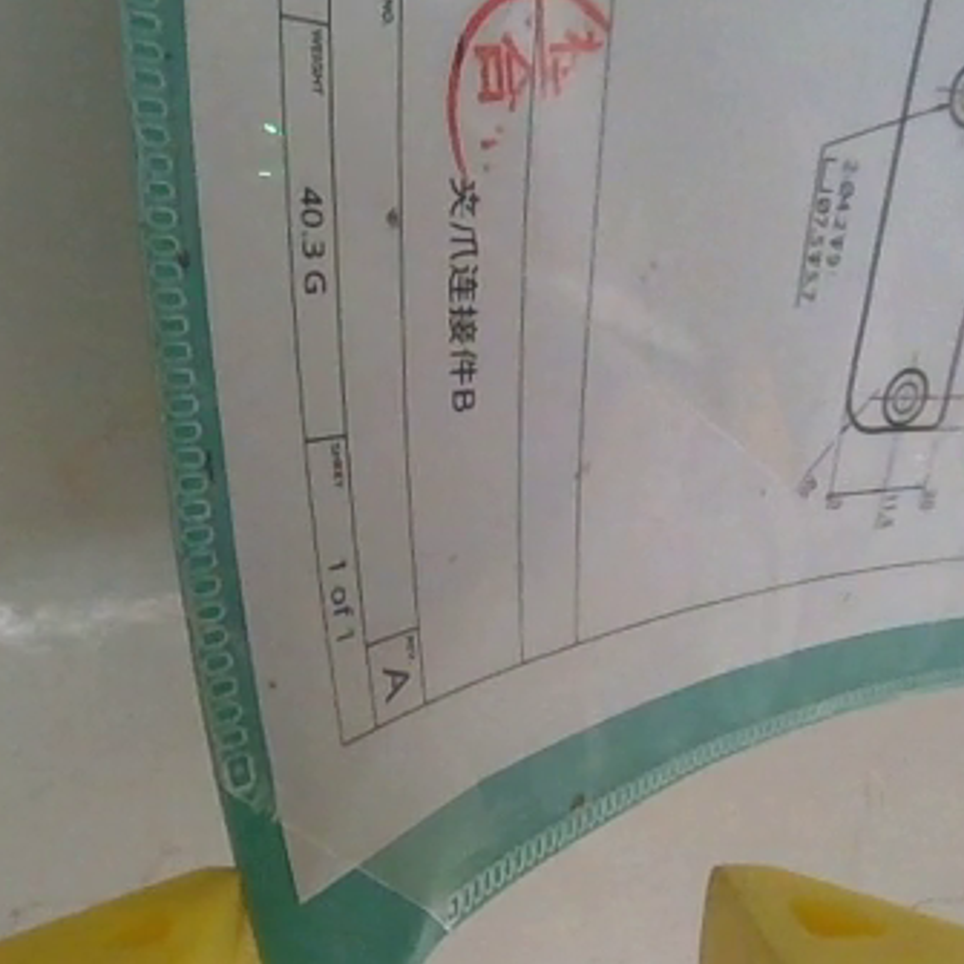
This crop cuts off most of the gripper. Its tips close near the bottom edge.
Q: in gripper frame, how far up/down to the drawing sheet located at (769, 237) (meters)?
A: up 0.040m
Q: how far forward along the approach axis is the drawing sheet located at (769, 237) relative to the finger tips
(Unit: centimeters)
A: 7.4cm
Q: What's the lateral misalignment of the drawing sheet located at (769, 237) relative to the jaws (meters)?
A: right 0.036m
